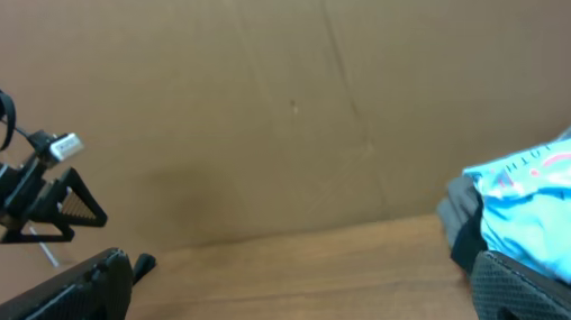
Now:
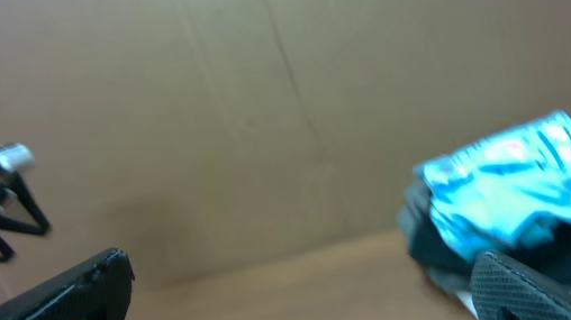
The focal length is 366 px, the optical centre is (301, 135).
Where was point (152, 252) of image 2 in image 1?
[191, 216]
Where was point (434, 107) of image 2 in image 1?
[488, 97]
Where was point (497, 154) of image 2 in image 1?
[561, 175]
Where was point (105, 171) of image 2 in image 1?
[145, 140]
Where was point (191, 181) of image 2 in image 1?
[230, 154]
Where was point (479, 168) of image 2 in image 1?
[539, 190]
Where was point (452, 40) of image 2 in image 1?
[519, 26]
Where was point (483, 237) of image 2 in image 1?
[538, 266]
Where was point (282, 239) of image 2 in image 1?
[318, 214]
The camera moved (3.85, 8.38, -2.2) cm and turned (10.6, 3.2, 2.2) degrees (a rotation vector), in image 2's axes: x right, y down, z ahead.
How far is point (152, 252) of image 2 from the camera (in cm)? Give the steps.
In image 1: (191, 216)
Lens distortion: small
With the camera's turn undone = (191, 216) rotated by (-10.6, -3.2, -2.2) degrees = (165, 298)
Disparity in y = 298 - 252 = 46 px
Pixels from centre = 298 - 135 = 163 px
Depth = (focal length × move down - pixels from centre × move ahead) / disparity = (366 × 8.38 - 163 × (-2.2)) / 46 = (3067.08 - (-358.6)) / 46 = 3425.68 / 46 = 74.5 cm
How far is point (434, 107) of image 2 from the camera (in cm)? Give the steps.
In image 1: (488, 97)
Lens distortion: small
With the camera's turn undone = (488, 97) rotated by (-10.6, -3.2, -2.2) degrees = (462, 158)
Disparity in y = 158 - 107 = 51 px
Pixels from centre = 158 - 135 = 23 px
Depth = (focal length × move down - pixels from centre × move ahead) / disparity = (366 × 8.38 - 23 × (-2.2)) / 51 = (3067.08 - (-50.6)) / 51 = 3117.68 / 51 = 61.1 cm
